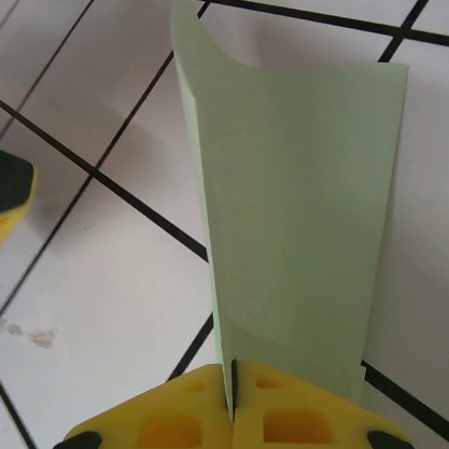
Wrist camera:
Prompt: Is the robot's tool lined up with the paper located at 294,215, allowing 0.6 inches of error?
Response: no

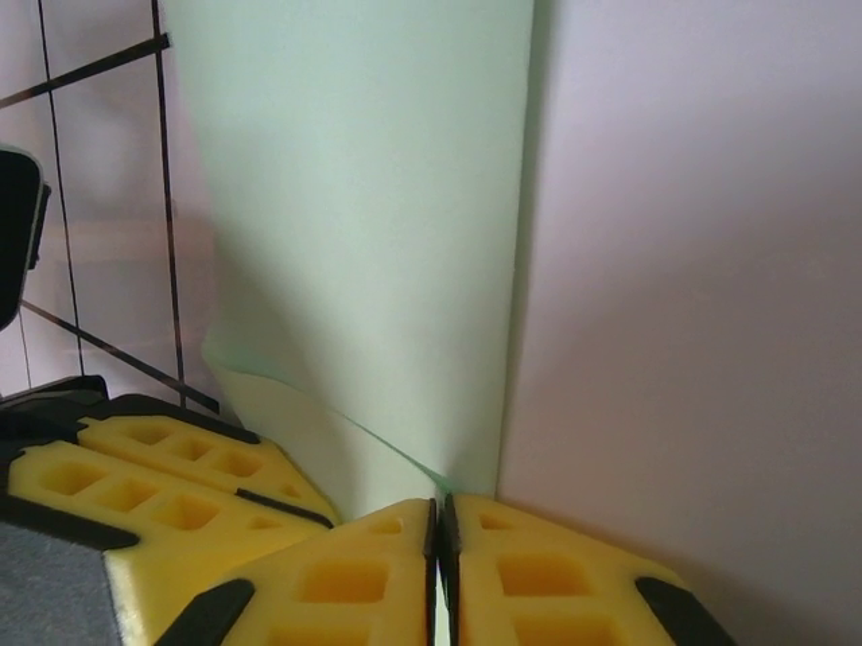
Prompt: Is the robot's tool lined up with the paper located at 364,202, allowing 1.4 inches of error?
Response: no

